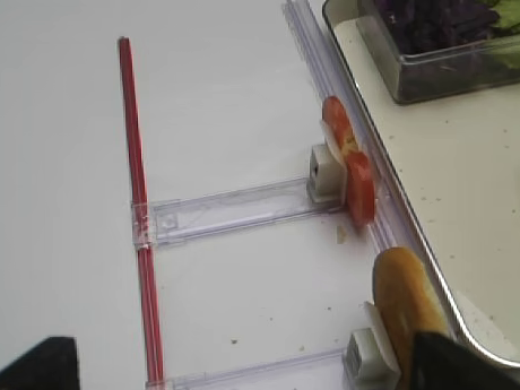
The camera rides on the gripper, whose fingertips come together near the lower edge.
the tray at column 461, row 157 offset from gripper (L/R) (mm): 168 right
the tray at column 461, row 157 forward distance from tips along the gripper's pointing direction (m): 0.308
